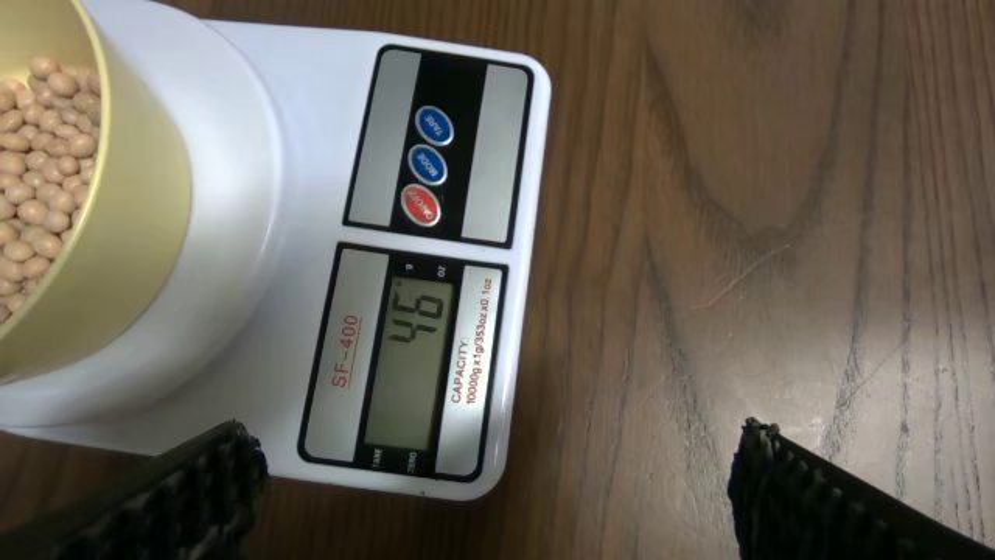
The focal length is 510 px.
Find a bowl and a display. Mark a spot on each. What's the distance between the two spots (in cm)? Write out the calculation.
Bowl: at (98, 288), depth ≈ 11.4 cm
Display: at (415, 319), depth ≈ 16.0 cm
Gap in the image plane ≈ 6.6 cm
Depth gap = 16.0 − 11.4 = 4.6 cm
Straight-line distance = √(gap in the image plane² + depth gap²) = √(6.6² + 4.6²) = 8.0 cm
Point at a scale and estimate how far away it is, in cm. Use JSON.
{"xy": [327, 332], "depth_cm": 15.8}
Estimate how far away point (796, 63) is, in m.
0.190
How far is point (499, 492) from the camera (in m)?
0.165
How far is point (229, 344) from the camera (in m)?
0.156
